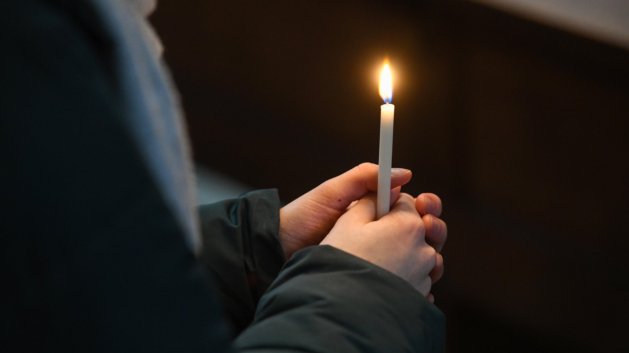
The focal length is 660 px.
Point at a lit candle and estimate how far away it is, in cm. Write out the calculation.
Pixel: (385, 144)
Edges: (379, 218), (387, 64)
Apparent size = √((387 - 379)² + (218 - 64)²) = 154 px
Actual size ≈ 11.0 cm
Distance = focal length · actual size / apparent size = 660 · 11.0 / 154 = 47.1 cm
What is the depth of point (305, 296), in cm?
36.2
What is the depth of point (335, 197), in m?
0.550
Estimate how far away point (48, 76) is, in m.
0.268
